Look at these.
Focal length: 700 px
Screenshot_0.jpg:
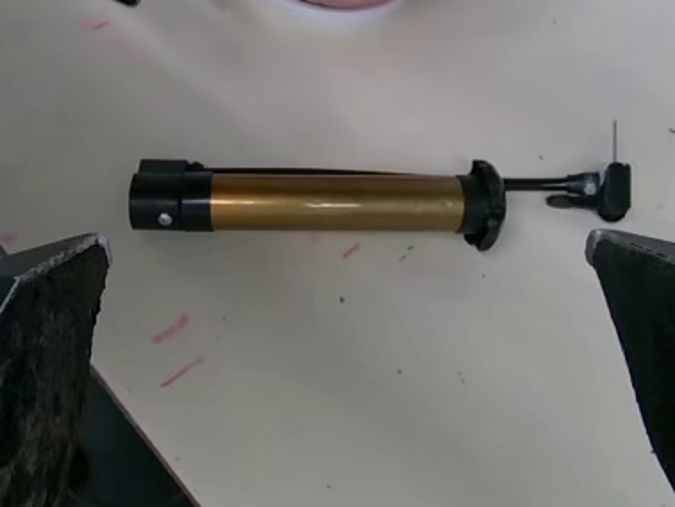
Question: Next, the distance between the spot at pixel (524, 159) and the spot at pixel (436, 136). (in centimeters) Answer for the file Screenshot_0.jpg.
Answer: 5.1cm

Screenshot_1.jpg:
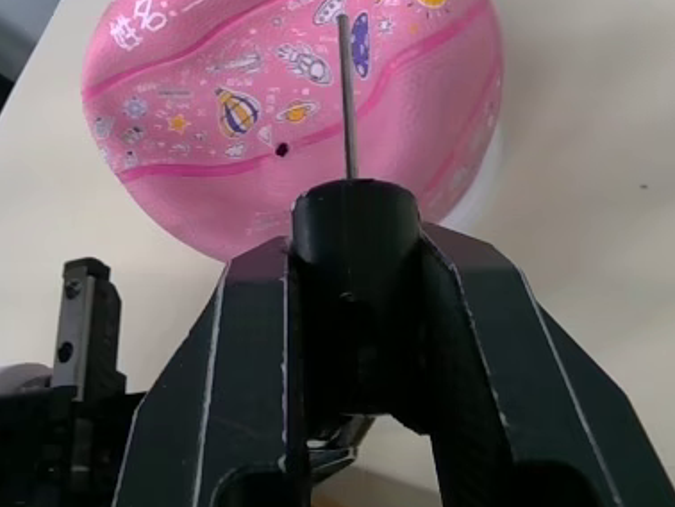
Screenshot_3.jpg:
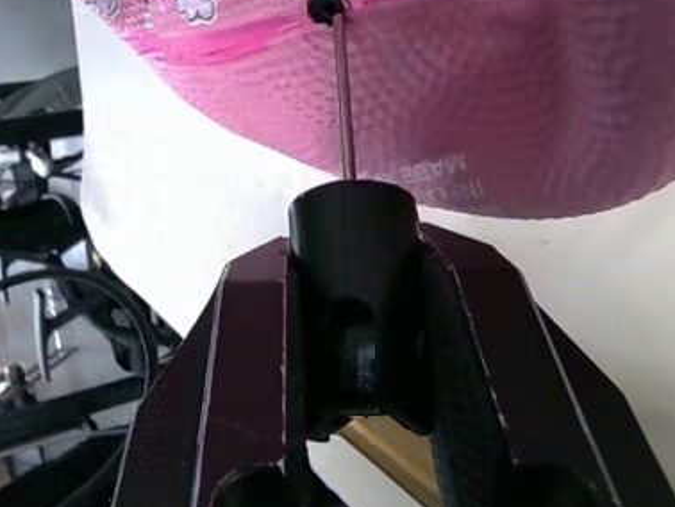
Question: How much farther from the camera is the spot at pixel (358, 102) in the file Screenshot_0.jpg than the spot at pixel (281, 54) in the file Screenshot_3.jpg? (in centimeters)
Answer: 28.9cm

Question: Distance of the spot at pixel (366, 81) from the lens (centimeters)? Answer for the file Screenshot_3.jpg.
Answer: 10.8cm

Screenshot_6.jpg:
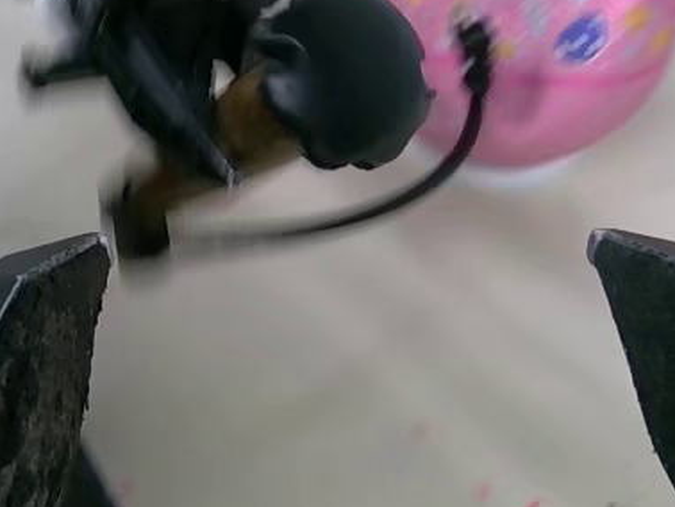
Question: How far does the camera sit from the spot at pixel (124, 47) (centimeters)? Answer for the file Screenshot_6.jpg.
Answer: 19.6cm

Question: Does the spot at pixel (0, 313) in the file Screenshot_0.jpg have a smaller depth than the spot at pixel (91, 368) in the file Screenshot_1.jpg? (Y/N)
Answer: Y

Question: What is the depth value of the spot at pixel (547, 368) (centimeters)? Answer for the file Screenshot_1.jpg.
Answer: 6.8cm

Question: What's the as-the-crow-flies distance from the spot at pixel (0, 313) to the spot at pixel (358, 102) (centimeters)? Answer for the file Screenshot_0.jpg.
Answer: 35.4cm

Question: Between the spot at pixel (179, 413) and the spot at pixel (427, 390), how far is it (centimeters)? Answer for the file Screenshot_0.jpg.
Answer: 10.9cm

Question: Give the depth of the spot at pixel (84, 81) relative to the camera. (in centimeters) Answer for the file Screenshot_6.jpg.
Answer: 21.5cm

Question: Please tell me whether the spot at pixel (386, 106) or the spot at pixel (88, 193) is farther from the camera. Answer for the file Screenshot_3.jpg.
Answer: The spot at pixel (88, 193)

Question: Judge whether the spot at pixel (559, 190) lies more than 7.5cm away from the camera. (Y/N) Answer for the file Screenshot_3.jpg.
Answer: Y

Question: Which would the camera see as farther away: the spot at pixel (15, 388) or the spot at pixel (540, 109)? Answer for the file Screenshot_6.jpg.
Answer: The spot at pixel (540, 109)

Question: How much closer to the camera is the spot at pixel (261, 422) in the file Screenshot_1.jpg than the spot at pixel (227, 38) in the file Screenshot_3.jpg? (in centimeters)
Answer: 5.8cm

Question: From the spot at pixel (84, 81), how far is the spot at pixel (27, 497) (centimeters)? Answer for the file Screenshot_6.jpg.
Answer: 17.3cm

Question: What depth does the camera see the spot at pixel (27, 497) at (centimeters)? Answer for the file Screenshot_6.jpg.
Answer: 7.0cm

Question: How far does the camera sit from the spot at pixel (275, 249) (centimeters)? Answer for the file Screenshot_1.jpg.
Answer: 9.3cm

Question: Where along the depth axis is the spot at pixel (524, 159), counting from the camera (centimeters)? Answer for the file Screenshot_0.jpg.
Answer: 39.6cm

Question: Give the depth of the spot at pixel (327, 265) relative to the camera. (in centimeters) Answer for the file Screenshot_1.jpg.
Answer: 8.6cm

